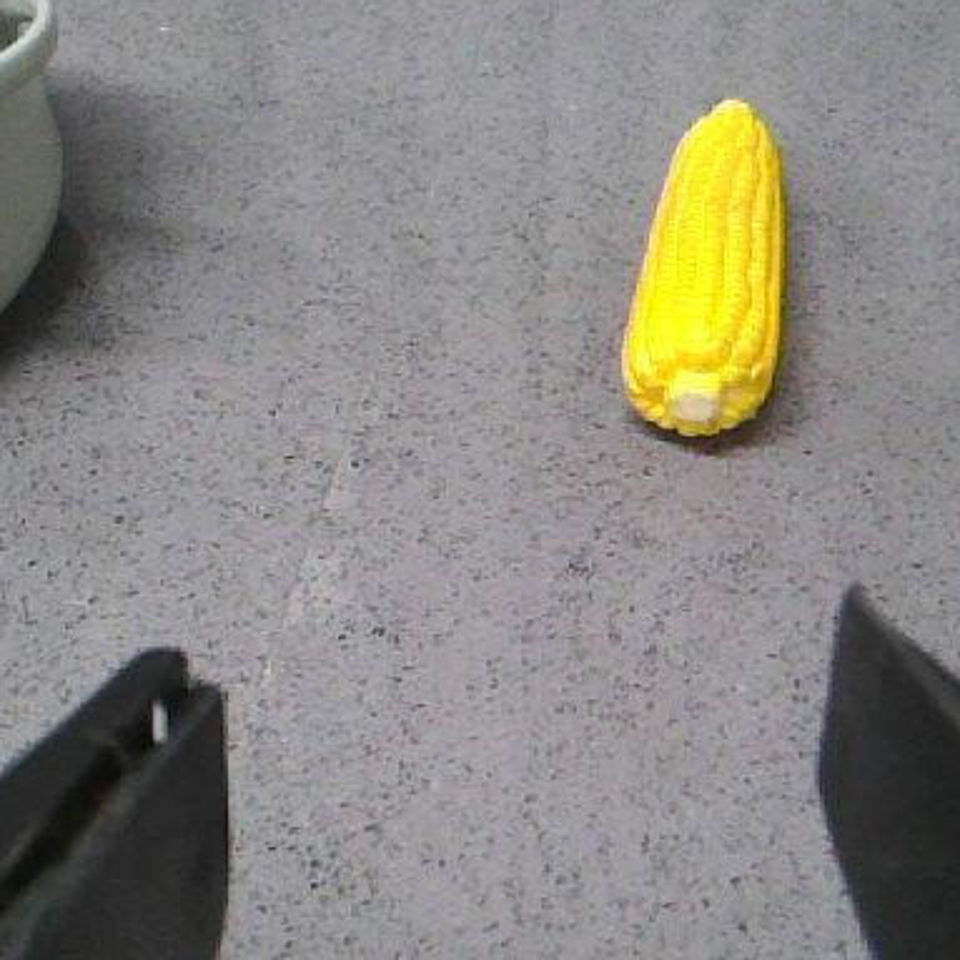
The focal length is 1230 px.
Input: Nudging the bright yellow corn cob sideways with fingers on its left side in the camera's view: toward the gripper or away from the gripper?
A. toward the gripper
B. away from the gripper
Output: B. away from the gripper
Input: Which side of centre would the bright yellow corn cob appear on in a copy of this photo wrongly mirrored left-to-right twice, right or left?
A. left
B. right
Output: B. right
